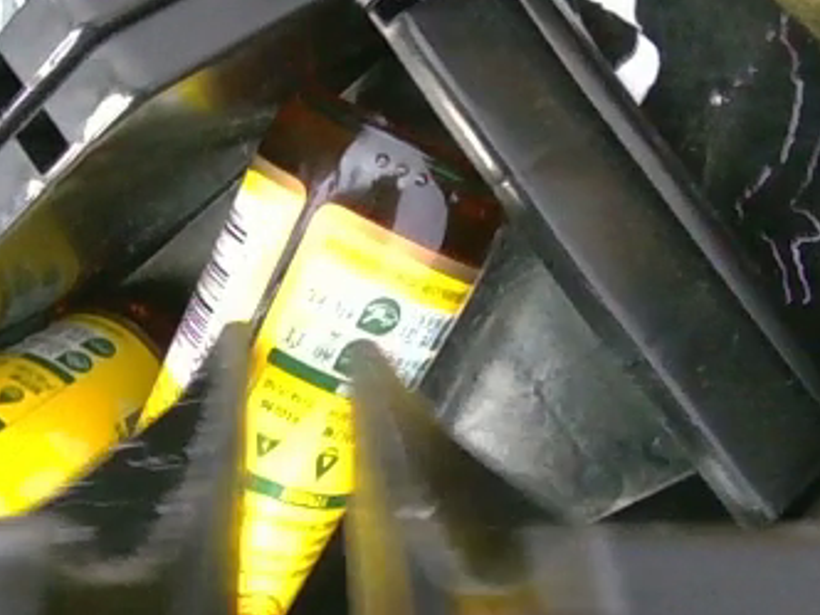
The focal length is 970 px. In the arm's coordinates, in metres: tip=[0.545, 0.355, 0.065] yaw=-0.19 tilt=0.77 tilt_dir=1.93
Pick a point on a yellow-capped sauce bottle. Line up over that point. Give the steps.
Yellow-capped sauce bottle: pixel (381, 218)
Where the gripper would land: (304, 356)
Error right in the picture ≈ 0.010 m
Error up in the picture ≈ 0.021 m
Picture right, in the arm's axes = (cos(yaw), sin(yaw)) = (cos(-0.19), sin(-0.19)) = (0.982, -0.189)
Picture up, in the arm's axes = (-sin(yaw), cos(yaw)) = (0.189, 0.982)
Move = error right × picture right + error up × picture up = 0.010 × (0.982, -0.189) + 0.021 × (0.189, 0.982) = (0.014, 0.019) m
New position = tip + move = (0.545, 0.355) + (0.014, 0.019) = (0.559, 0.374) m
Distance to move = √(0.014² + 0.019²) = 0.024 m
Lined up before the move (within 0.02 m)? 0.024 ≥ 0.02, so no
